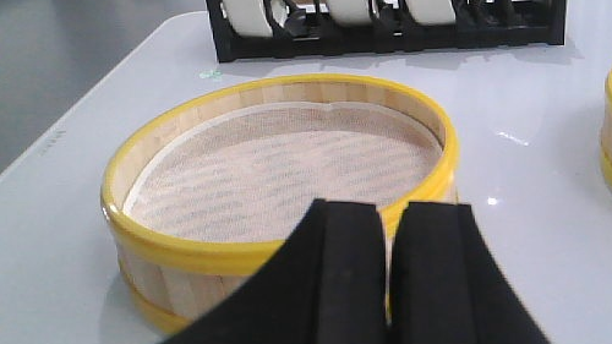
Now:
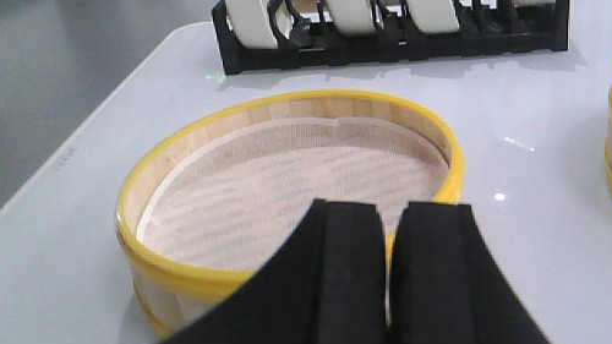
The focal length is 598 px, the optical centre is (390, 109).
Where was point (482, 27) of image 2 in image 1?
[479, 20]
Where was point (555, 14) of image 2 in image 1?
[551, 8]
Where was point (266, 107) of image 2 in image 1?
[258, 89]
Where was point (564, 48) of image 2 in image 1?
[561, 42]
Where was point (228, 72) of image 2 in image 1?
[221, 60]
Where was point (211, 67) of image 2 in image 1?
[204, 54]
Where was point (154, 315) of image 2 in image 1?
[138, 288]
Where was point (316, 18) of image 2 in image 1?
[311, 9]
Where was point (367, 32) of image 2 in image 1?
[363, 22]
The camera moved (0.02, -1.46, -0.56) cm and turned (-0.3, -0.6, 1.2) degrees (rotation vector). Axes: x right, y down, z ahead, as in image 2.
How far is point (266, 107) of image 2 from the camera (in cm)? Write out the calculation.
Match in image 1: (258, 89)
Lens distortion: small
With the camera's turn undone = (258, 89) rotated by (0.3, 0.6, -1.2) degrees = (264, 89)
Shift in y = 89 - 107 = -18 px
Pixels from centre = 89 - 109 = -20 px
Depth = (focal length * move down - pixels from centre * move ahead) / shift = (598 * (-1.46) - (-20) * (-0.56)) / (-18) = (-873.08 - 11.2) / (-18) = -884.28 / (-18) = 49.1 cm
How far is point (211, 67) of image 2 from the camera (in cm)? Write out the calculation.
Match in image 1: (204, 54)
Lens distortion: small
With the camera's turn undone = (204, 54) rotated by (0.3, 0.6, -1.2) degrees = (210, 55)
Shift in y = 55 - 67 = -12 px
Pixels from centre = 55 - 109 = -54 px
Depth = (focal length * move down - pixels from centre * move ahead) / shift = (598 * (-1.46) - (-54) * (-0.56)) / (-12) = (-873.08 - 30.24) / (-12) = -903.32 / (-12) = 75.3 cm
